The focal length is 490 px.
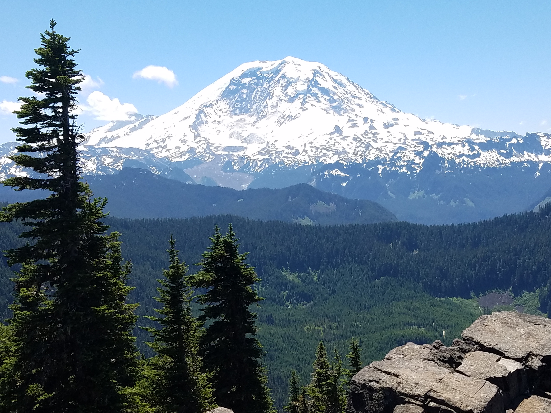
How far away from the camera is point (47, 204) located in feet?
97.3

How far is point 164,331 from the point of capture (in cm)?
3649

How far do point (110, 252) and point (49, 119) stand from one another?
541 inches

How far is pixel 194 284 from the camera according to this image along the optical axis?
35.9 meters

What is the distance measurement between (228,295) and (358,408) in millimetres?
17304

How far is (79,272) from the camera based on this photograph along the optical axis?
2953 centimetres

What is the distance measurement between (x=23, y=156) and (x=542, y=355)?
29.7 meters

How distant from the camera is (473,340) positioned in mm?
24150

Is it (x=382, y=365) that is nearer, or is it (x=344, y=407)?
(x=382, y=365)

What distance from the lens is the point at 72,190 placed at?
30.1 metres

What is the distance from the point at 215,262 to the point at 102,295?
840cm

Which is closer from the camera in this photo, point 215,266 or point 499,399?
point 499,399

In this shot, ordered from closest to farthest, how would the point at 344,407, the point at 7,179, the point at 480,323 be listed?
the point at 480,323
the point at 7,179
the point at 344,407

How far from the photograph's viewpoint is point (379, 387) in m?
20.4

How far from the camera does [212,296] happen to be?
119 feet

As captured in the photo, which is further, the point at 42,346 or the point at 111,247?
the point at 111,247

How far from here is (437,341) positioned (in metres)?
24.5

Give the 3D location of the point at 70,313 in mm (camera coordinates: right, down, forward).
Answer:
(-11524, 6150, 29219)

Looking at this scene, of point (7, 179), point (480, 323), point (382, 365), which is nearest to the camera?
point (382, 365)

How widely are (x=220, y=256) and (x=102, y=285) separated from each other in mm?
8541

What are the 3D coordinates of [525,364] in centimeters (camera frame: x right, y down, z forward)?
(1154, 731, 2163)

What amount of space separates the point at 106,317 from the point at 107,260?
4.04m

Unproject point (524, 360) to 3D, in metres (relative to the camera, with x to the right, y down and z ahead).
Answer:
(11.60, 7.19, 21.87)
